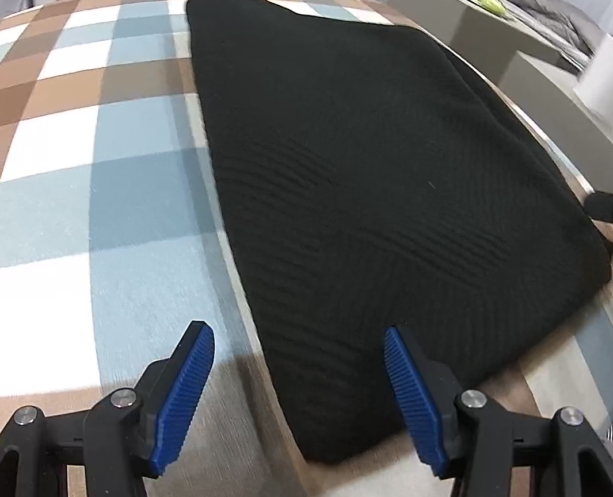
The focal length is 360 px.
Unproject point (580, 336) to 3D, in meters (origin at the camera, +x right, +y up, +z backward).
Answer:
(0.204, -0.068, -0.197)

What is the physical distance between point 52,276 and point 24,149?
0.391 feet

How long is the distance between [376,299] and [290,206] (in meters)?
0.065

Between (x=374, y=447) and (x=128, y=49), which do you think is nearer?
(x=374, y=447)

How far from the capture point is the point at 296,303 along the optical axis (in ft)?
0.509

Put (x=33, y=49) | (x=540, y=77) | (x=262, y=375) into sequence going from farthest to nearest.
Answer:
(x=540, y=77) → (x=33, y=49) → (x=262, y=375)

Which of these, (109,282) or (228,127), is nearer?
(109,282)

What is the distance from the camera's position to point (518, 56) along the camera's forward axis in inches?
17.95

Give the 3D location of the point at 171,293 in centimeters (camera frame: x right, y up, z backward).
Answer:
(-6.5, -2.2, -16.1)

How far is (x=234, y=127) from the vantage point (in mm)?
211

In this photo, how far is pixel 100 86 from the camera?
241 millimetres

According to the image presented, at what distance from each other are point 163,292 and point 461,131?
0.841ft

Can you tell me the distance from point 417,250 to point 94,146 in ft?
0.711

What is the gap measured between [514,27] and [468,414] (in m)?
1.086

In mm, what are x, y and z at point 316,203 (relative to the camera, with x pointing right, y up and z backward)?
(6, 24, -187)

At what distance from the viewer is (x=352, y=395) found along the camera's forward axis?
137 mm

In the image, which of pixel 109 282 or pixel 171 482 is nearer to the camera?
pixel 171 482

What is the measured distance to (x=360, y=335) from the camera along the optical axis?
0.494 ft

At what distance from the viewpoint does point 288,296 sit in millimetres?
157

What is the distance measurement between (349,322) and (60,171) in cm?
19.9

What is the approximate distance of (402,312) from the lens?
16.0 centimetres

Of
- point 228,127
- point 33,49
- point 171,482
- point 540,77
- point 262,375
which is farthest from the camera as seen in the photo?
point 540,77

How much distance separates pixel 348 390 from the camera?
13.7 centimetres
